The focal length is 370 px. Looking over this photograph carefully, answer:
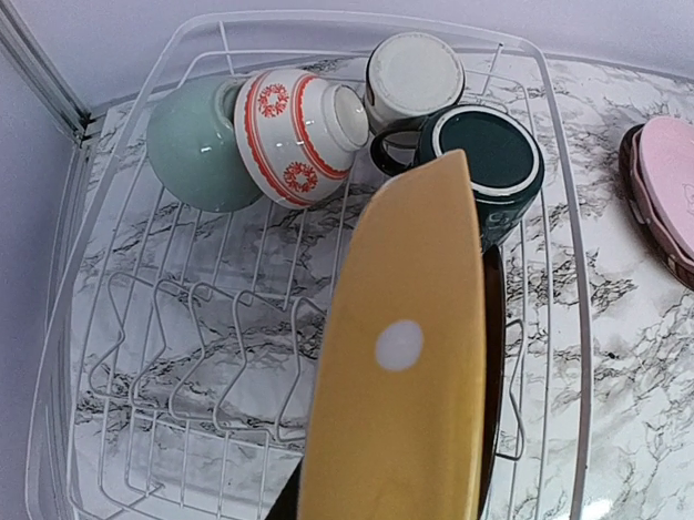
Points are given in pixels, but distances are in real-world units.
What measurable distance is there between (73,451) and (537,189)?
0.420 metres

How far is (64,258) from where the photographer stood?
1.085ft

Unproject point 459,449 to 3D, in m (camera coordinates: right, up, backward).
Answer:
(0.015, -0.026, -0.045)

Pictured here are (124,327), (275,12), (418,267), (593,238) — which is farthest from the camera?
(593,238)

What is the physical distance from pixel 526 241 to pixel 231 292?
0.261 m

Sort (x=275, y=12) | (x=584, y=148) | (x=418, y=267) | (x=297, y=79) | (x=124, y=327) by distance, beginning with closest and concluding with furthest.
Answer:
(x=418, y=267)
(x=297, y=79)
(x=275, y=12)
(x=124, y=327)
(x=584, y=148)

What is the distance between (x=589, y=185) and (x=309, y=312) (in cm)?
31.1

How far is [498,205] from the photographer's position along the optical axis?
198 mm

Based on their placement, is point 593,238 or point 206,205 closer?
point 206,205

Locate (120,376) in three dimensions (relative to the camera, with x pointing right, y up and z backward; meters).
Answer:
(-0.197, -0.099, -0.273)

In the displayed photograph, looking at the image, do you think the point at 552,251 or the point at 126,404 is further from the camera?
the point at 552,251

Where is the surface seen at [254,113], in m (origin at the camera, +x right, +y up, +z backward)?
(-0.061, 0.097, -0.231)

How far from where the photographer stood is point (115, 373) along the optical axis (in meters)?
0.275

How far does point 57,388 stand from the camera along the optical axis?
0.876 feet

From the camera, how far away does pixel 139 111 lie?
9.28 inches

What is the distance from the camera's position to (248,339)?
0.285m

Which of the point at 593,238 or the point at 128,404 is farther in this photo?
the point at 593,238

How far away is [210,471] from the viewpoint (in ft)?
0.811

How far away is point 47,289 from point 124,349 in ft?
0.560

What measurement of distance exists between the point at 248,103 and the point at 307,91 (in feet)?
0.133

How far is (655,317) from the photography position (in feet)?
0.921

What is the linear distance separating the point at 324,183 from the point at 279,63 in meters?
0.231

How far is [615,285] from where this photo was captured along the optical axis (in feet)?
0.964
